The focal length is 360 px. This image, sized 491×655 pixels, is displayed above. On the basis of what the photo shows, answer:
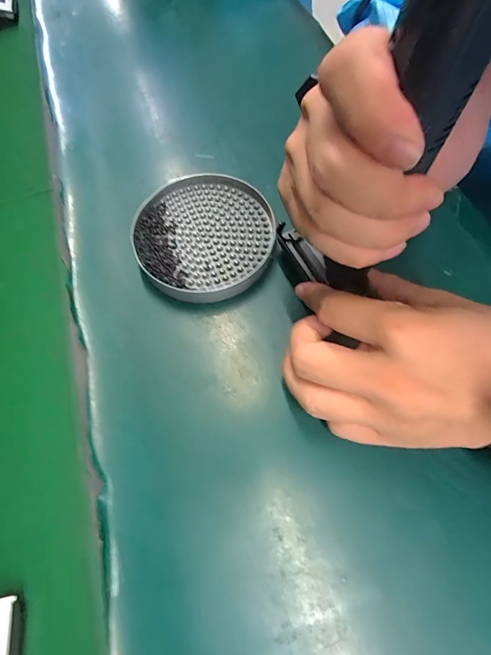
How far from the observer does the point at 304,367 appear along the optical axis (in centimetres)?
21.3

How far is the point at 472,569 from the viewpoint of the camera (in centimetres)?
22.1

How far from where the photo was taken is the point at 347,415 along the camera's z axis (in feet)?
0.695

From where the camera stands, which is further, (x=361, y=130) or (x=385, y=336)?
(x=385, y=336)

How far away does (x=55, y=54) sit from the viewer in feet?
1.296

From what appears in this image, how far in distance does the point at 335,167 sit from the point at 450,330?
0.334 ft

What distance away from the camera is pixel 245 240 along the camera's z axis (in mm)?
288

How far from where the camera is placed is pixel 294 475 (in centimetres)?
23.8

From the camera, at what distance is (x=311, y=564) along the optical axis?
0.223 meters

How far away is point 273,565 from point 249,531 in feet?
0.067

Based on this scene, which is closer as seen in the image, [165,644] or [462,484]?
[165,644]

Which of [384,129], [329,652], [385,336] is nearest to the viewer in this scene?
[384,129]

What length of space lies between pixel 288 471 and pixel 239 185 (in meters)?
0.222

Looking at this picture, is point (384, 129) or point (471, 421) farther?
point (471, 421)

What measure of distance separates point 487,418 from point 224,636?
175 millimetres

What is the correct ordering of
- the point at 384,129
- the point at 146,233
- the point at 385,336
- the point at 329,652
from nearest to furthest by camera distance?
the point at 384,129
the point at 385,336
the point at 329,652
the point at 146,233

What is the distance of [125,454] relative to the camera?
0.241 meters

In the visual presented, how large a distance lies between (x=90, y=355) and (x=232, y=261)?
0.129m

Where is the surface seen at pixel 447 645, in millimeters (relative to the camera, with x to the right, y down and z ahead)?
(98, 155, 212)

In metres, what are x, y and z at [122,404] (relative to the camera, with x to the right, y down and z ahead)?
(-0.087, 0.052, 0.254)

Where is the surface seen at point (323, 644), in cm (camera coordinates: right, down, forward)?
(3.8, 16.0, 21.2)

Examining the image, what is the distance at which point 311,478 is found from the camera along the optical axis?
0.237 m

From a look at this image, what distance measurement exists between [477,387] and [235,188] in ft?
0.731
